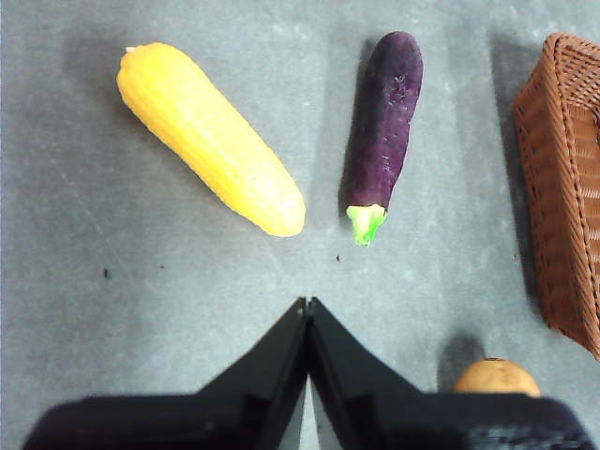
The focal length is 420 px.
How far should I advance the hand so its fingertips are level with the yellow corn cob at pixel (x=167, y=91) (cm)?
The yellow corn cob is 11.9 centimetres ahead.
Required end-effector translation to the brown wicker basket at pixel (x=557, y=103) (cm)?
Move 21.0 centimetres to the right, 4.2 centimetres up and 25.7 centimetres forward.
In image space from the wrist cam, does the gripper go up or down toward the yellow corn cob?
Go up.
How far is the eggplant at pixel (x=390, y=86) from the fingertips, broken down into sideways, up-down and forward-back (cm)?
You'd move 6.1 centimetres to the right, 5.8 centimetres up and 21.1 centimetres forward.
